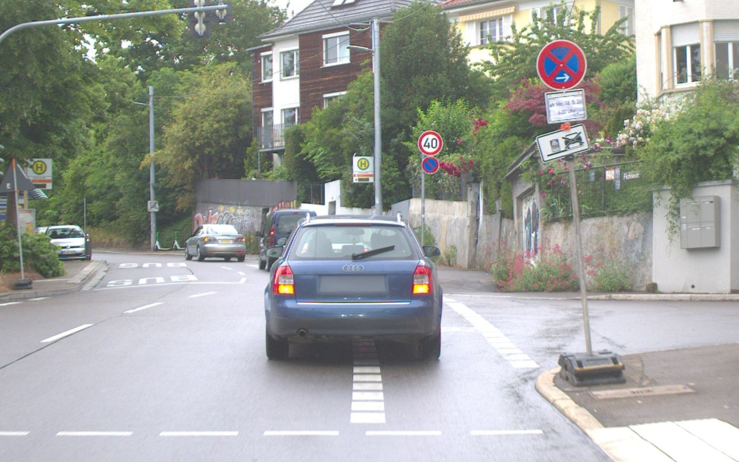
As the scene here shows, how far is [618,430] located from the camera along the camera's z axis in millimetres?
11395

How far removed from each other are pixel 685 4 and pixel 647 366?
34965mm

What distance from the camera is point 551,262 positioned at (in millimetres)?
33212

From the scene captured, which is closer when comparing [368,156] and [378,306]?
[378,306]

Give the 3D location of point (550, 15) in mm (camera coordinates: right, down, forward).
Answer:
(7359, -8667, 69623)

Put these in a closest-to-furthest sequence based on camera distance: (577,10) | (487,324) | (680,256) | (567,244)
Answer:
1. (487,324)
2. (680,256)
3. (567,244)
4. (577,10)

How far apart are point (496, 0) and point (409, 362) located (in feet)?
203

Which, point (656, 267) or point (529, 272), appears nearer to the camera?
point (656, 267)

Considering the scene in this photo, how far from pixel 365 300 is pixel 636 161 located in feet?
65.0

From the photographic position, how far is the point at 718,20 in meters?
47.9

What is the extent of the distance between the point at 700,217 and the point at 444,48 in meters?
30.6

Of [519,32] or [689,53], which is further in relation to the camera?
[519,32]

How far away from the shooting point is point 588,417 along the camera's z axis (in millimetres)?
12139

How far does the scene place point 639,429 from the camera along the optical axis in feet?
37.4

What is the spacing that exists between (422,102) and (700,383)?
46934 mm

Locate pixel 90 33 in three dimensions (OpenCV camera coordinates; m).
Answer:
(-7.06, -4.97, 43.41)

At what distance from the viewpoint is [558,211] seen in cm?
3485

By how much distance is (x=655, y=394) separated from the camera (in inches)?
515

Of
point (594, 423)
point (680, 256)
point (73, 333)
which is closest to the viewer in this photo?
point (594, 423)

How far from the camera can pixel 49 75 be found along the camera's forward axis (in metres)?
40.1

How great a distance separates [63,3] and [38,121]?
8040 mm

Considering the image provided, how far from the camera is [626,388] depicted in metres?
13.6

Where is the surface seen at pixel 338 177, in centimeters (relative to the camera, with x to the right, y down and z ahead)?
(-133, -230, 7451)
